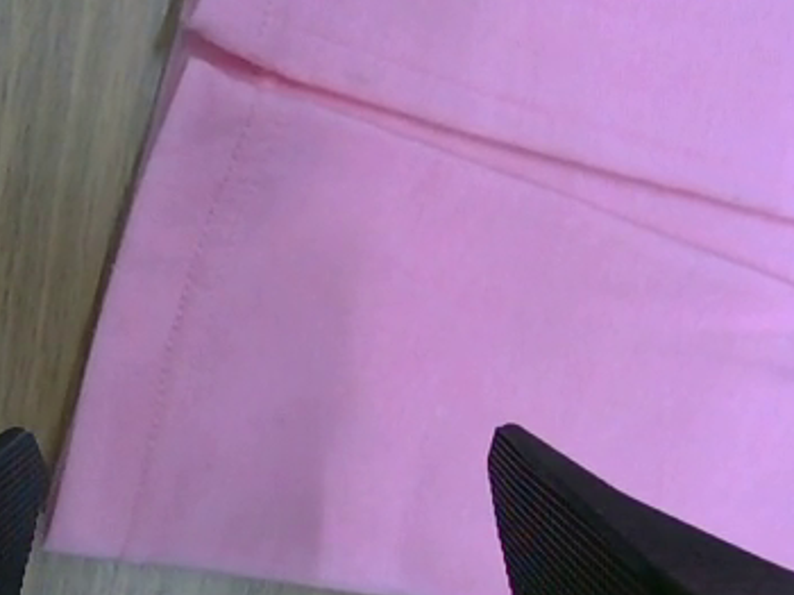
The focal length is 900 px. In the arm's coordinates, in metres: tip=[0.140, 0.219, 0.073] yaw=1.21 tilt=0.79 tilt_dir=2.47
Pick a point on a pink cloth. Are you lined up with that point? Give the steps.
Pink cloth: at (588, 119)
Where the gripper would land if lowered vertically: (200, 389)
Error right in the image ≈ 0.096 m
Error up in the image ≈ 0.060 m
Image right, in the arm's axes = (cos(yaw), sin(yaw)) = (cos(1.21), sin(1.21)) = (0.353, 0.936)
Image up, in the arm's axes = (-sin(yaw), cos(yaw)) = (-0.936, 0.353)
Move = error right × image right + error up × image up = 0.096 × (0.353, 0.936) + 0.060 × (-0.936, 0.353) = (-0.022, 0.111) m
Goal = tip + move = (0.140, 0.219) + (-0.022, 0.111) = (0.118, 0.330) m
Length of the move = √((-0.022)² + 0.111²) = 0.113 m
Lined up (within 0.02 m)? 0.113 ≥ 0.02, so no
